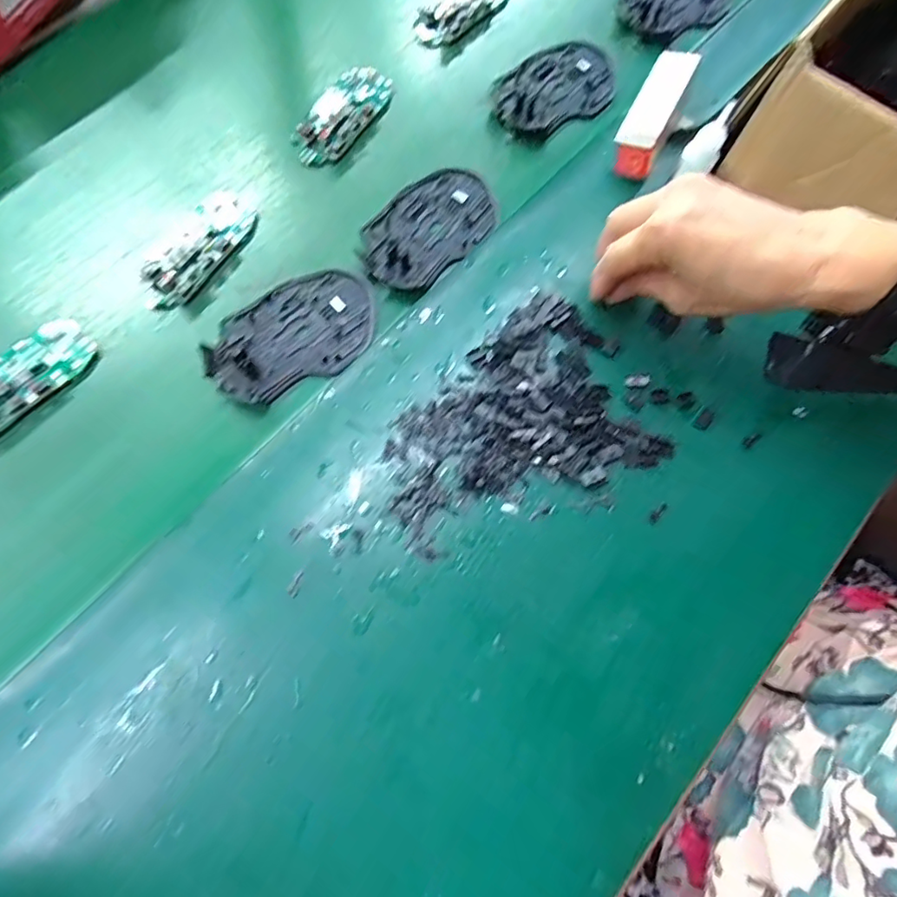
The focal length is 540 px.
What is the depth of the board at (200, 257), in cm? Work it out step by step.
Opposite edges: (250, 204), (151, 309)
True size ≈ 9.9 cm
Apparent size = sqrt((250 - 151)^2 + (309 - 204)^2) = 144 px
Depth = focal length * true size / apparent size = 540 * 9.9 / 144 = 37.1 cm
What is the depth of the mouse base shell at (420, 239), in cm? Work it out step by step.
Opposite edges: (371, 279), (483, 180)
True size ≈ 10.6 cm
Apparent size = sqrt((483 - 371)^2 + (279 - 180)^2) = 149 px
Depth = focal length * true size / apparent size = 540 * 10.6 / 149 = 38.4 cm
